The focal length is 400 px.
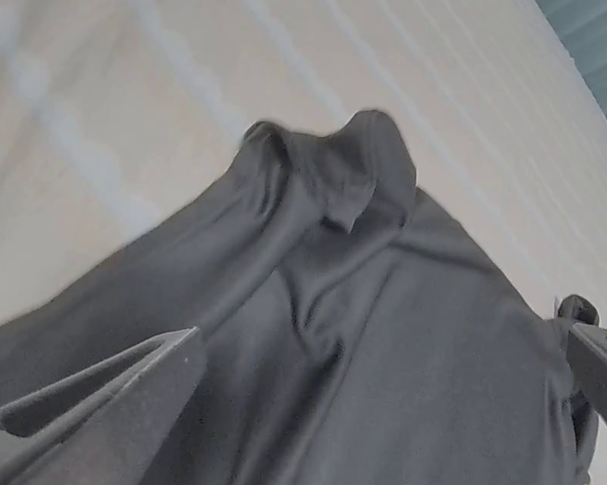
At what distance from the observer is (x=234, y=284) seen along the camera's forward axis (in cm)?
19.6

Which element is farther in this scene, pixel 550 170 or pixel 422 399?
pixel 550 170

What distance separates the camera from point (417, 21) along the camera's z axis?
1.220 ft

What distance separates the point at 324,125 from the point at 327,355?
0.471ft

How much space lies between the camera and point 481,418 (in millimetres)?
271

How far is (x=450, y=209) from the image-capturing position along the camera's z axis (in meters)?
0.317

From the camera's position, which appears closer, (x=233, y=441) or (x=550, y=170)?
(x=233, y=441)

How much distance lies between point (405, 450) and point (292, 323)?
0.350 feet

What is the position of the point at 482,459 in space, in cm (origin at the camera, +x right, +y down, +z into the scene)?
(12.0, 16.4, 26.1)

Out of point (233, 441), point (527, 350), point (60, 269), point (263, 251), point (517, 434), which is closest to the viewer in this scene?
point (60, 269)

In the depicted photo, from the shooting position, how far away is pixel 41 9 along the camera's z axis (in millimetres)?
162

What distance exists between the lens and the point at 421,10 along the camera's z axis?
0.384 m

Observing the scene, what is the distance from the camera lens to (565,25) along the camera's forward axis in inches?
42.98

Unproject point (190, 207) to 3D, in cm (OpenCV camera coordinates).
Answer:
(-5.4, -1.5, 19.1)

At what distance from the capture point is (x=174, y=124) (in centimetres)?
19.7

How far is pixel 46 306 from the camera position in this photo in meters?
0.149

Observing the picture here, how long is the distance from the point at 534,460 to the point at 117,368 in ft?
1.149

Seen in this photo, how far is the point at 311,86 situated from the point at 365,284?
13.7 centimetres

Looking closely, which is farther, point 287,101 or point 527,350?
point 527,350

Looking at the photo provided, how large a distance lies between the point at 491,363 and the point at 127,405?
28.4cm

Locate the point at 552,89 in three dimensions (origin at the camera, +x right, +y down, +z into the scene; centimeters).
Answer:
(48.5, -28.7, 63.6)

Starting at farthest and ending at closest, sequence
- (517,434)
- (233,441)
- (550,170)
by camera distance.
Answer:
(550,170) > (517,434) > (233,441)

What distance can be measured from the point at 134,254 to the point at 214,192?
0.050m
